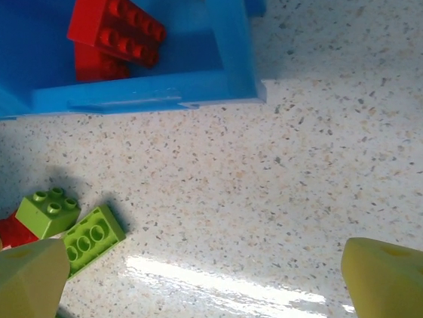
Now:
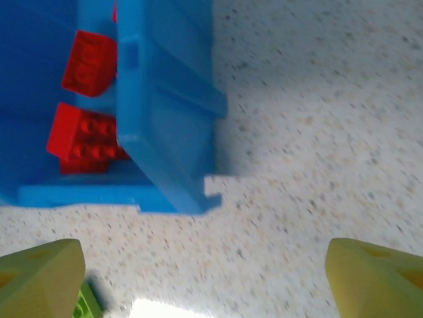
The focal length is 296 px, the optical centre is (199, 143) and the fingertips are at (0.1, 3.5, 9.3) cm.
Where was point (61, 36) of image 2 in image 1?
out of view
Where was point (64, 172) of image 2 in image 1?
[81, 79]
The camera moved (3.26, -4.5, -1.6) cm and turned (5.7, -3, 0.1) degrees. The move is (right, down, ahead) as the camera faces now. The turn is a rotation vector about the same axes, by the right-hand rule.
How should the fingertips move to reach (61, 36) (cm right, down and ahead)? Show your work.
Same point in image 1: out of view, so can't triangulate
Depth ≈ 24.4 cm
Right of the camera = (x − centre x) × depth / focal length = (61 − 199) × 24.4 / 296 = -11.4 cm
Down from the camera = (y − centre y) × depth / focal length = (36 − 143) × 24.4 / 296 = -8.8 cm
Offset = (right, down, depth) − fingertips = (-11.4, -8.8, 24.4) − (0.1, 3.5, 9.3) = (-11.5, -12.3, 15.1) cm
Between the fingers? no
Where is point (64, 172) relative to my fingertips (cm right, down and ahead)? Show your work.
Same point in image 1: (81, 79)
Lens distortion: small
Corrected for the turn = (81, 79) rotated by (-5.7, 3, -0.1) degrees = (100, 110)
Shift in y = 110 − 172 = -62 px
Pixels from centre = 110 − 143 = -33 px
Depth = (focal length × move down − pixels from centre × move ahead) / shift = (296 × (-4.5) − (-33) × (-1.6)) / (-62) = (-1332 − 52.8) / (-62) = -1384.8 / (-62) = 22.3 cm
Right of the camera = (x − centre x) × depth / focal length = (64 − 199) × 22.3 / 296 = -10.2 cm
Down from the camera = (y − centre y) × depth / focal length = (172 − 143) × 22.3 / 296 = 2.2 cm
Offset = (right, down, depth) − fingertips = (-10.2, 2.2, 22.3) − (0.1, 3.5, 9.3) = (-10.3, -1.3, 13.0) cm
Between the fingers? no
